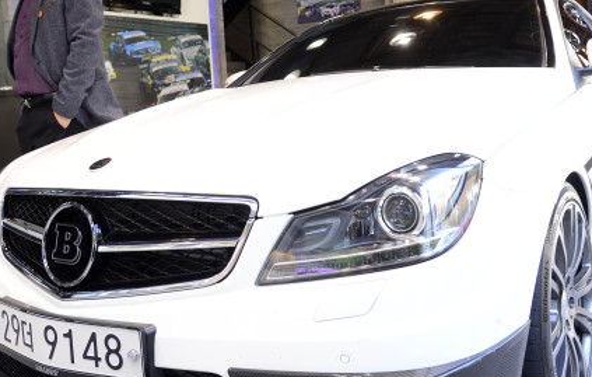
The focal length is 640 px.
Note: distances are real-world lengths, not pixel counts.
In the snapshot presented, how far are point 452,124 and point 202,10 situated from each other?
591 cm

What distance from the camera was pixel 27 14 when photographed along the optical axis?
2.13 meters

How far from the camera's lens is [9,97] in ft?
12.7

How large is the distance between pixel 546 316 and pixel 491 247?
0.24 metres

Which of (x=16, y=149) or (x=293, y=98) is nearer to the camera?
(x=293, y=98)

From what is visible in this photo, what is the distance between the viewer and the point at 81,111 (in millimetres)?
2110

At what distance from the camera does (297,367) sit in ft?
2.96

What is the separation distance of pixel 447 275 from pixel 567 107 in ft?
2.51

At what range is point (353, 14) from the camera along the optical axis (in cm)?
225

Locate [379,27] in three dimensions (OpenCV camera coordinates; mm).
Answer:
(270, -517, 2039)

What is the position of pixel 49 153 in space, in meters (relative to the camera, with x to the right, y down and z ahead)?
(-0.55, -0.08, 1.46)

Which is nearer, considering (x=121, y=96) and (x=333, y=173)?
(x=333, y=173)

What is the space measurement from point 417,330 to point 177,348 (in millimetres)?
352

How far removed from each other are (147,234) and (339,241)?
1.06 ft

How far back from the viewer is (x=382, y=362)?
882mm

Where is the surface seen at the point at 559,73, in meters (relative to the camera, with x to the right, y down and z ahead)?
(0.65, -0.28, 1.56)

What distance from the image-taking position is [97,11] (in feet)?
6.78

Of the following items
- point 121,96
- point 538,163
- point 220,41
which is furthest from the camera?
point 220,41

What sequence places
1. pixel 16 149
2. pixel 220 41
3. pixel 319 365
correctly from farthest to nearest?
1. pixel 220 41
2. pixel 16 149
3. pixel 319 365

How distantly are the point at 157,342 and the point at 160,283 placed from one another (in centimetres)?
9

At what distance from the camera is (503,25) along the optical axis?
179 centimetres

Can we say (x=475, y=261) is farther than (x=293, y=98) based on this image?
No

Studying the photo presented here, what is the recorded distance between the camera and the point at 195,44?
6527 millimetres
